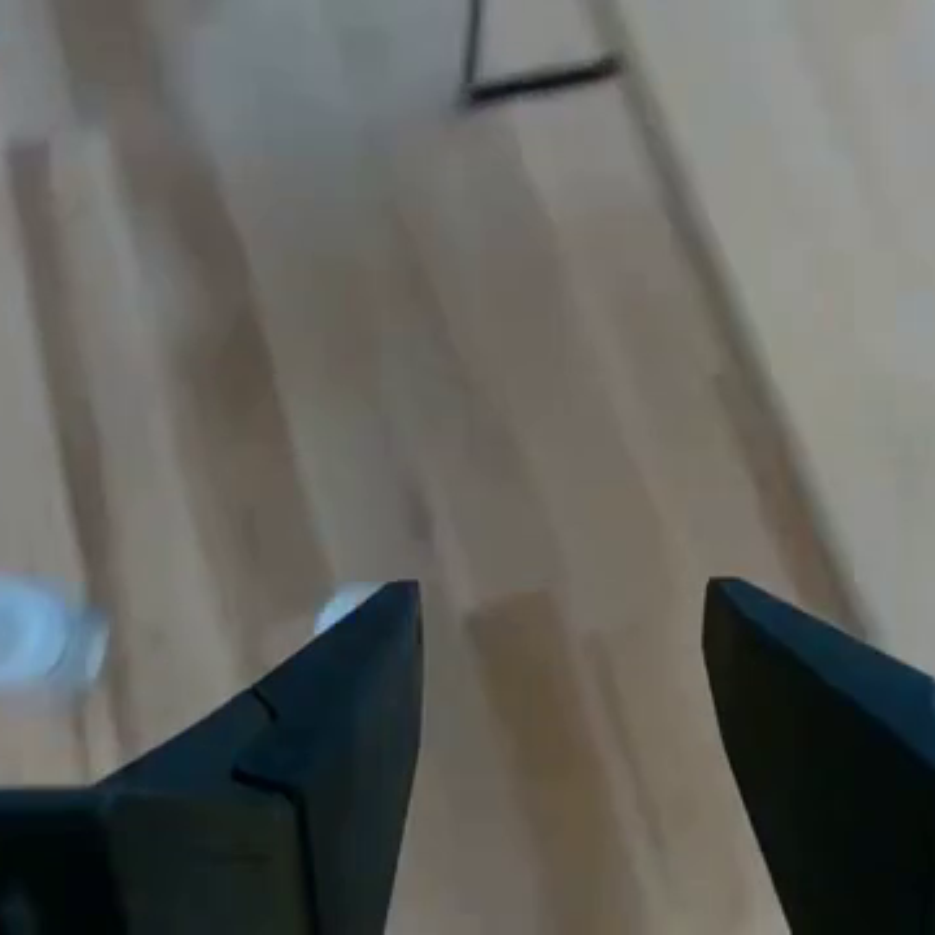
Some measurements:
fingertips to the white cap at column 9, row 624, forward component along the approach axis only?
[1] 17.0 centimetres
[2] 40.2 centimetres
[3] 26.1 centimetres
[1]
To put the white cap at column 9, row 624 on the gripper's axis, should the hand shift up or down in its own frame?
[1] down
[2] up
[1]
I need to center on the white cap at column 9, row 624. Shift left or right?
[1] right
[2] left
[2]
